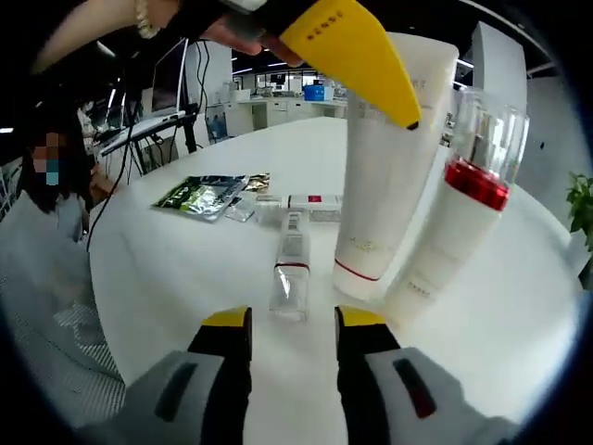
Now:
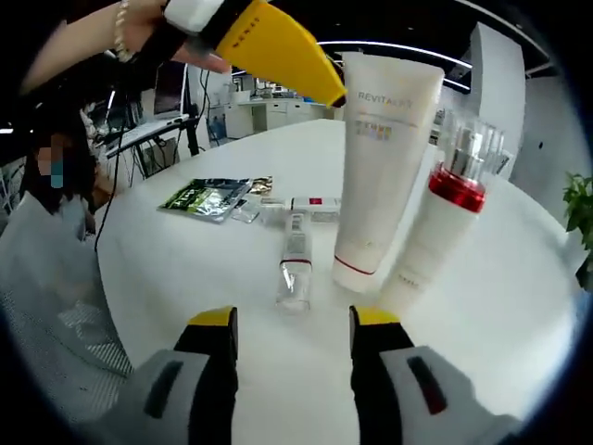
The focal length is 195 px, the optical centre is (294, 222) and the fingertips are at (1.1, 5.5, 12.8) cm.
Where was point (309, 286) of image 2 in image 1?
[306, 292]
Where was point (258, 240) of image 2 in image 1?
[252, 240]
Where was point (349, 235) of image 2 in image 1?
[352, 237]
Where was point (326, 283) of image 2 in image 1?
[325, 289]
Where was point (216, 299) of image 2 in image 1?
[209, 303]
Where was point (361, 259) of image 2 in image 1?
[366, 263]
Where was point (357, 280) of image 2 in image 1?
[360, 286]
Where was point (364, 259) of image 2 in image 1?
[369, 263]
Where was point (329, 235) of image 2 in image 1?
[329, 236]
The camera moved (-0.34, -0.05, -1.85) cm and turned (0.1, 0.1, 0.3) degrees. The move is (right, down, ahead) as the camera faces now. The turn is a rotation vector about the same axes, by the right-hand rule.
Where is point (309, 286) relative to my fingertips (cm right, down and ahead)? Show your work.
Same point in image 1: (306, 292)
Lens distortion: small
With the camera's turn undone = (306, 292) rotated by (-0.1, -0.1, -0.3) degrees = (306, 292)
Shift in y = 292 - 286 = 6 px, too small to triangulate
Depth by eye ~ 15.9 cm
Right of the camera ~ 1.3 cm
Down from the camera ~ 5.5 cm
From the fingertips = (right, down, depth) - fingertips = (1.3, 5.5, 15.9) - (1.1, 5.5, 12.8) = (0.2, 0.0, 3.1) cm
Would the fingertips close on that exact spot? no
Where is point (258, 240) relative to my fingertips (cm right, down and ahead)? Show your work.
Same point in image 1: (252, 240)
Lens distortion: small
With the camera's turn undone = (252, 240) rotated by (-0.1, -0.1, -0.3) degrees = (252, 241)
Shift in x = 252 - 258 = -6 px, too small to triangulate
Depth by eye ~ 23.0 cm
Right of the camera = (x - centre x) * depth / focal length = (258 - 294) * 23.0 / 195 = -4.2 cm
Down from the camera = (y - centre y) * depth / focal length = (240 - 222) * 23.0 / 195 = 2.1 cm
From the fingertips = (right, down, depth) - fingertips = (-4.2, 2.1, 23.0) - (1.1, 5.5, 12.8) = (-5.3, -3.4, 10.2) cm
Would the fingertips close on that exact spot? no
